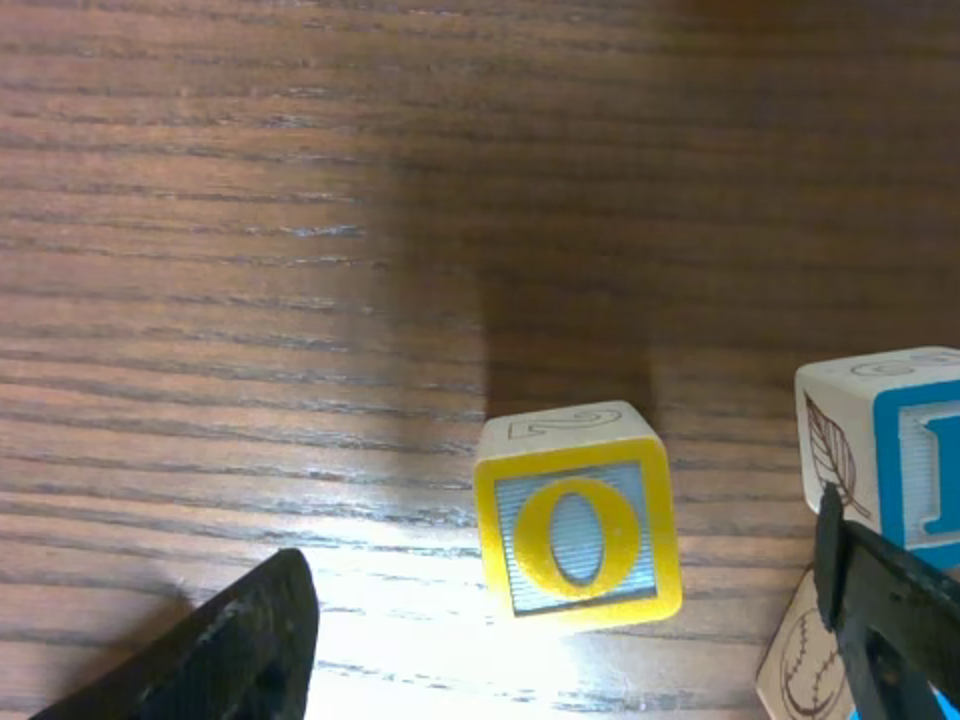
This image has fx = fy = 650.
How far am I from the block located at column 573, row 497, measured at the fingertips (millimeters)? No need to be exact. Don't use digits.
fifteen millimetres
